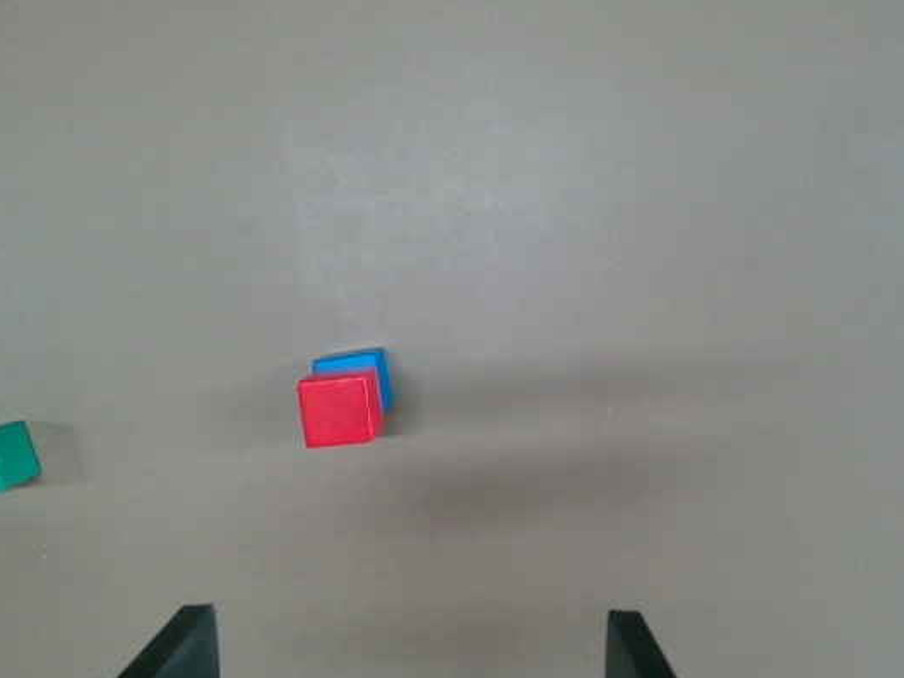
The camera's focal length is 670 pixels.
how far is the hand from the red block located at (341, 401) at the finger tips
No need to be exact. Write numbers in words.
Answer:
three hundred twelve millimetres
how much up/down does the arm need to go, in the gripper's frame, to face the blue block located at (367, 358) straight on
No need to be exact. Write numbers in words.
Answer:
up by thirty-eight millimetres
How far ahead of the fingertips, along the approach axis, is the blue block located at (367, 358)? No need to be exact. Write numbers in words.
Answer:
three hundred fifty-seven millimetres
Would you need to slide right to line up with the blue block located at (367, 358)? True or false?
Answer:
false
